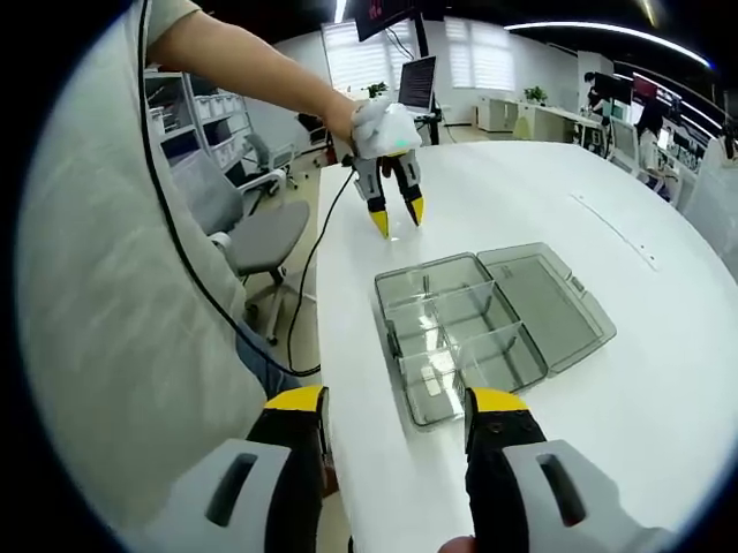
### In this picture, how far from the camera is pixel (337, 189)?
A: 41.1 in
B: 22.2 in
B

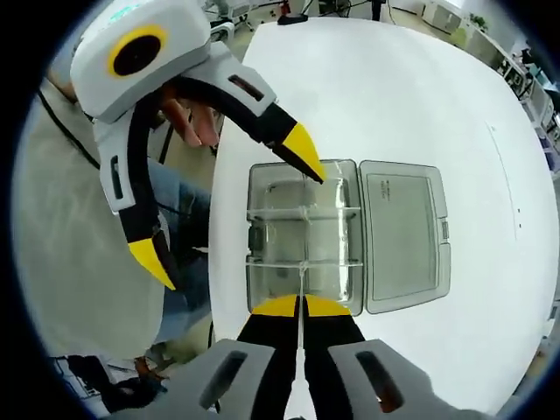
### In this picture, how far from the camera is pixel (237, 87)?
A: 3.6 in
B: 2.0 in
A

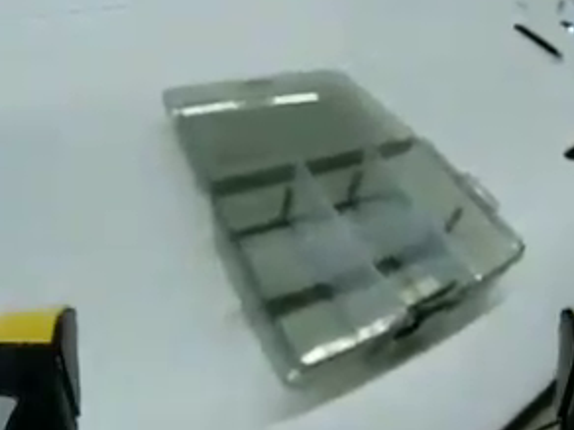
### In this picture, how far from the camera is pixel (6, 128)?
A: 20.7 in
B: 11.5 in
B

